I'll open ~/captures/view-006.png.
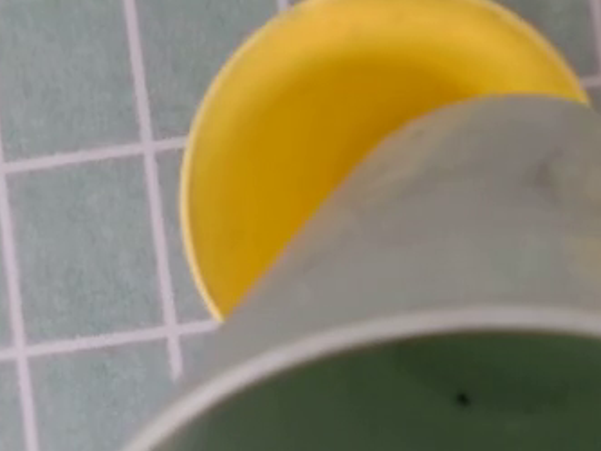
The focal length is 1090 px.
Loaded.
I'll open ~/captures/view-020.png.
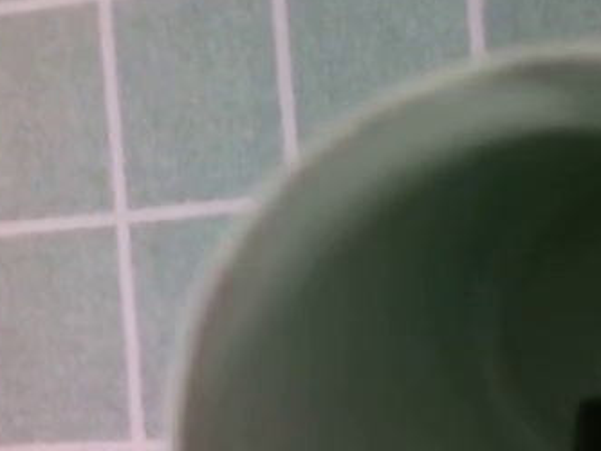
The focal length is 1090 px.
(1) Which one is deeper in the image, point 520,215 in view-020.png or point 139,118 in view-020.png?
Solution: Point 139,118 in view-020.png
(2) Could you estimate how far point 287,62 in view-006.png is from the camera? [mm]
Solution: 213 millimeters
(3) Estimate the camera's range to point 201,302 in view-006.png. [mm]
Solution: 290 millimeters
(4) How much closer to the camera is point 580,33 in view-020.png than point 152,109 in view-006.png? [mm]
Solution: 92 millimeters
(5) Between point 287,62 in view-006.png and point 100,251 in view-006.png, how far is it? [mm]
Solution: 103 millimeters
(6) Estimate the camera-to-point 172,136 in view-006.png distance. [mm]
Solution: 291 millimeters
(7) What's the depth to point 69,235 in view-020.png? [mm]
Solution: 243 millimeters
